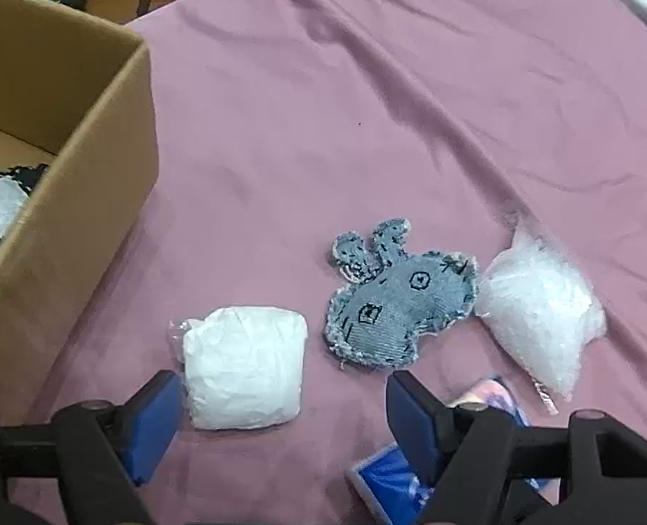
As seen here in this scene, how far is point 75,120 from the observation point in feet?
0.602

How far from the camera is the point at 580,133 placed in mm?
302

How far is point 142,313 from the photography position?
7.77 inches

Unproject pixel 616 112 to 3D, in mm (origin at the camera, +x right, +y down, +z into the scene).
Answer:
(206, -103, 323)

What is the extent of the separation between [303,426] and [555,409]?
0.365 ft

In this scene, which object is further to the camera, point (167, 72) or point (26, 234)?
point (167, 72)

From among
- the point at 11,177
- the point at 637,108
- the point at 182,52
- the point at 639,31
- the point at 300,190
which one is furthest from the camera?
the point at 639,31

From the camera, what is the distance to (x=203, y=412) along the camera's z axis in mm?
166

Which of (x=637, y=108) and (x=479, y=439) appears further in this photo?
(x=637, y=108)

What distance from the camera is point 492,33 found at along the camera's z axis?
32.6 centimetres

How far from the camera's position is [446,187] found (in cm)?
25.5

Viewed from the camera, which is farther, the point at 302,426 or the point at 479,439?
the point at 302,426

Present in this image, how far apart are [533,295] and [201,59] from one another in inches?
7.81

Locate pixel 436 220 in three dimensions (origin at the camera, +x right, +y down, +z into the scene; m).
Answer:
(0.053, -0.019, 0.244)

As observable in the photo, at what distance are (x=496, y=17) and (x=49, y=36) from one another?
0.993ft

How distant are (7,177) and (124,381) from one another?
92mm

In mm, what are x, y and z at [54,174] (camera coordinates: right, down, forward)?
(-66, -22, 119)

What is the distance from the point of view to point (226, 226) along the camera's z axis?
0.222 metres

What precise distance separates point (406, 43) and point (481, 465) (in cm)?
27.3

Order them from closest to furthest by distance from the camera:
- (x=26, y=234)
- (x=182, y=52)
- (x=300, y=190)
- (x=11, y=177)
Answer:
(x=26, y=234)
(x=11, y=177)
(x=300, y=190)
(x=182, y=52)

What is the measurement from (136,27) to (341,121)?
127 millimetres

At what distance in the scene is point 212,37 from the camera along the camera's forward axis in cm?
26.8

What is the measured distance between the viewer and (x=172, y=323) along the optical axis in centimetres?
19.8
